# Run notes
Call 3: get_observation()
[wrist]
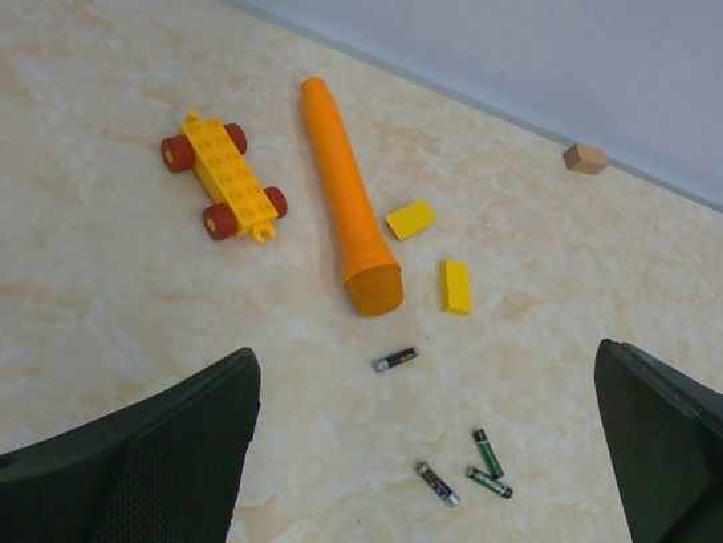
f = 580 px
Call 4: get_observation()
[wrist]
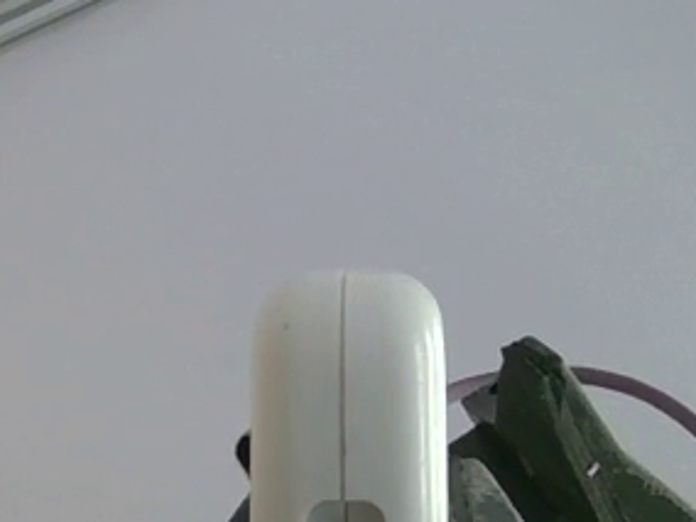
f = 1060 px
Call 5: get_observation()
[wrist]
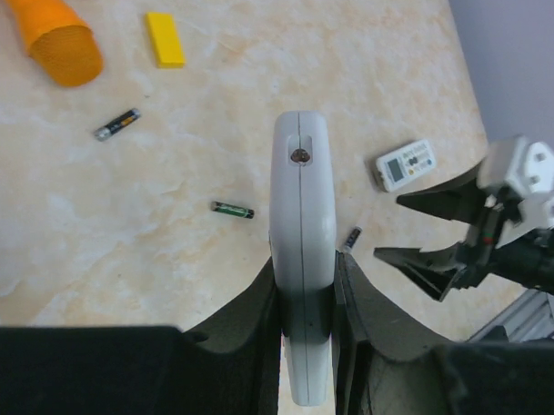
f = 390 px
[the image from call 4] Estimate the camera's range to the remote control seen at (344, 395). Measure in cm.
9.1
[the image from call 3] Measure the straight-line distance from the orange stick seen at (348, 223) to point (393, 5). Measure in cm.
26.6
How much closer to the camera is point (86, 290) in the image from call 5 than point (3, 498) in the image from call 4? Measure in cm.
54.4
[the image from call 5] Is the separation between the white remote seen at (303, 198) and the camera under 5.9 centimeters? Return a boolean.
False
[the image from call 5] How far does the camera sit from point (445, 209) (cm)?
38.7
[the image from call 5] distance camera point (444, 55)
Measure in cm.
70.8
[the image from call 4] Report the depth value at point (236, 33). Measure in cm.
98.0
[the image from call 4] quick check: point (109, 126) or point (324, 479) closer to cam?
point (324, 479)
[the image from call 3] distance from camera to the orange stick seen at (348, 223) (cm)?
48.5
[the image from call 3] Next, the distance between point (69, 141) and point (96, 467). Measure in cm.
43.0
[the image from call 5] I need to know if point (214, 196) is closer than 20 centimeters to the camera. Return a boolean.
False
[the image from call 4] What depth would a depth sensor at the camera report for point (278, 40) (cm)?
98.0
